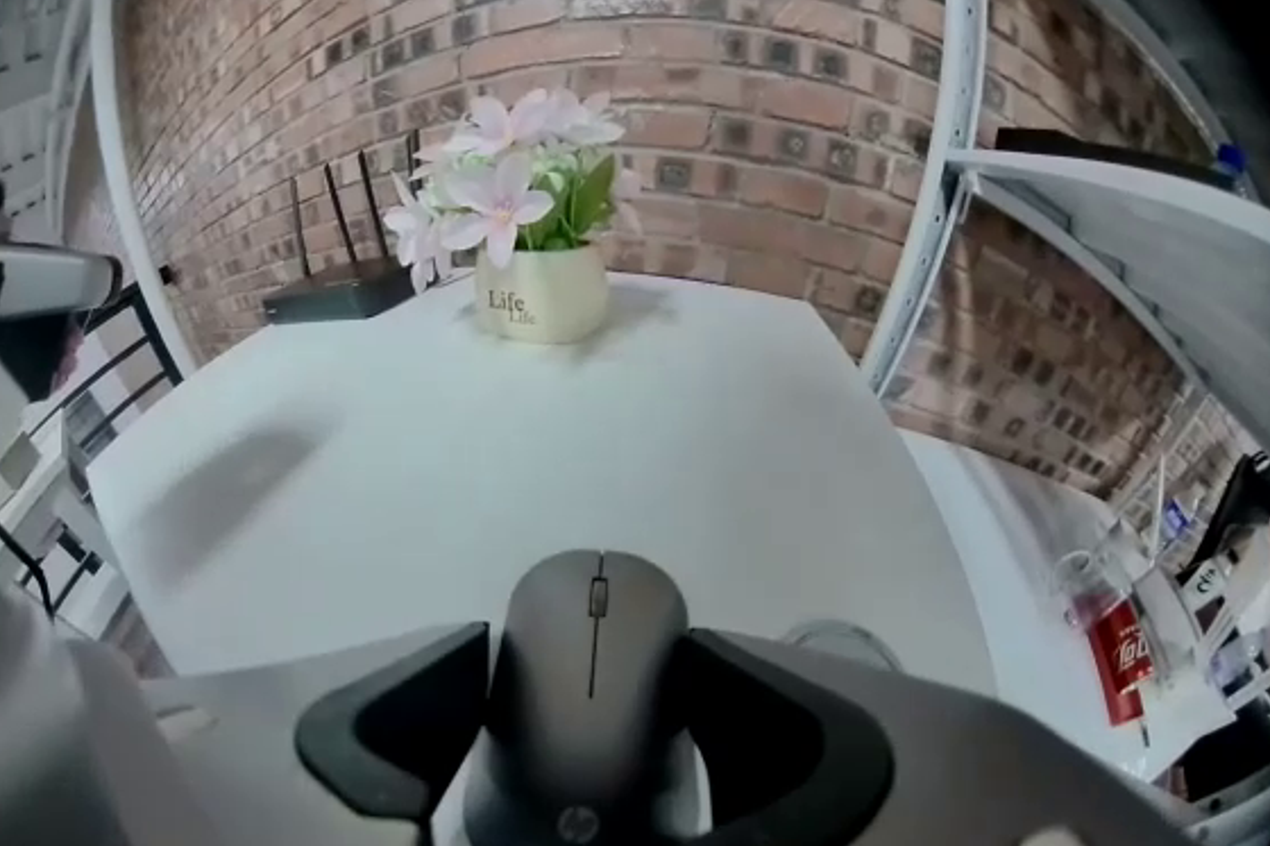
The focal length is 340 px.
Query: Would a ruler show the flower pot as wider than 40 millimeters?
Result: Yes.
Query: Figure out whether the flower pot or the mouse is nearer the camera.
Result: The mouse.
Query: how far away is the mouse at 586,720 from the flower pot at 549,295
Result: Roughly 277 millimeters.
